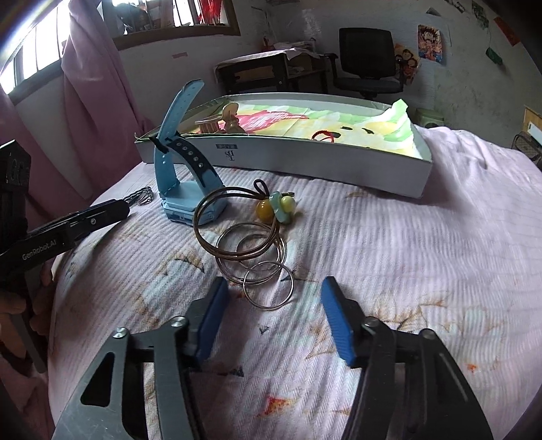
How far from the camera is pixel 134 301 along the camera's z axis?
0.325 feet

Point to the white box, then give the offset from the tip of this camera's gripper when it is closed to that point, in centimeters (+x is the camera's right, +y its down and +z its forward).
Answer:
(305, 159), offset (2.6, -9.3, 3.5)

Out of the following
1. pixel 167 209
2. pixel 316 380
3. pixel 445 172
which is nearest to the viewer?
pixel 316 380

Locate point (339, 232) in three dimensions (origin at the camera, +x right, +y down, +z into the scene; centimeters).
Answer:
(4.5, 0.3, 13.6)

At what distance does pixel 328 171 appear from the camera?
16.4 centimetres

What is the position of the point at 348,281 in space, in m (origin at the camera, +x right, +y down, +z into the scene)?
(0.044, 0.031, 0.111)

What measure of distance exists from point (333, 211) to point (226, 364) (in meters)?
0.122

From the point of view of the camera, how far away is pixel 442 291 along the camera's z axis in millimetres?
90

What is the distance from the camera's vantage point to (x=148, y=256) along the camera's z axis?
0.125m

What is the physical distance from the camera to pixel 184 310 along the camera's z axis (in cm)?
10.0

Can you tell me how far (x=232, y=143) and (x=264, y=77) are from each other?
94.7 centimetres

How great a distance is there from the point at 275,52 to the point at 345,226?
0.962 metres

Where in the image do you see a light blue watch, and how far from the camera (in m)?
[190,200], 0.150 m

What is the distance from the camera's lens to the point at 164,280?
11.2 cm

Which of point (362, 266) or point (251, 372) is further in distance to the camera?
point (362, 266)

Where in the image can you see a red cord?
(322, 135)

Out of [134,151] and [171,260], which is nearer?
[171,260]

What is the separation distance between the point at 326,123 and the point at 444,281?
26.3cm

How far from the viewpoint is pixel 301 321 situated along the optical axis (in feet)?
0.327

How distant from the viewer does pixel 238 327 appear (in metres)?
0.097
